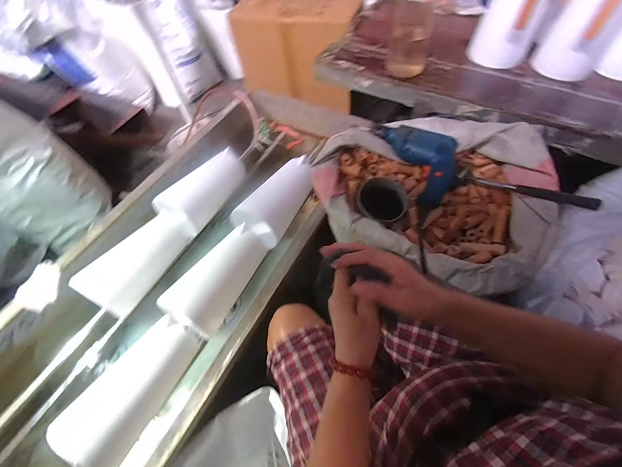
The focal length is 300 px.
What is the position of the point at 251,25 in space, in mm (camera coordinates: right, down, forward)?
(-203, -712, 1016)

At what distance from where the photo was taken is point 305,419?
427 mm

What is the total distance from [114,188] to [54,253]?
0.510 meters

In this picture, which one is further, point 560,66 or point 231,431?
point 560,66

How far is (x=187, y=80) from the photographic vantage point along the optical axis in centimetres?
166.2

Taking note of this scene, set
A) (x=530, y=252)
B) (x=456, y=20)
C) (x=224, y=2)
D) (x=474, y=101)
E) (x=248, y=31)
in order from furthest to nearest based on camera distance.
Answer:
(x=224, y=2), (x=248, y=31), (x=456, y=20), (x=474, y=101), (x=530, y=252)

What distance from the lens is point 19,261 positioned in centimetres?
100.2

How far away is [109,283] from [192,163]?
1.255ft

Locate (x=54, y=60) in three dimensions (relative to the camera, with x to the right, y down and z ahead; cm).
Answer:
(-118.4, -79.7, 137.0)

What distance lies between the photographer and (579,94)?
664 millimetres

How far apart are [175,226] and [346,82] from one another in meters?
0.569

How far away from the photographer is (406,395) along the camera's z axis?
1.319ft

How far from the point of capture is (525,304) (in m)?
0.577

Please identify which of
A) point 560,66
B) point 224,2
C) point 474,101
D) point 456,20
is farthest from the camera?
point 224,2

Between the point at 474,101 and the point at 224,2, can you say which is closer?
the point at 474,101

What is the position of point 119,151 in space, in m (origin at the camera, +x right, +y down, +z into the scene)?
(-0.927, -0.397, 1.439)

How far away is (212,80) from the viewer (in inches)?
70.45

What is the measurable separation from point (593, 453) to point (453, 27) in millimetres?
1027

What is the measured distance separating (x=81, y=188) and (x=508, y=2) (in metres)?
1.328

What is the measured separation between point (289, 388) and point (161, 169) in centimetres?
63.9

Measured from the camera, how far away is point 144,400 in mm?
510

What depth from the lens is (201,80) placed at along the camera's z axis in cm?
172.0
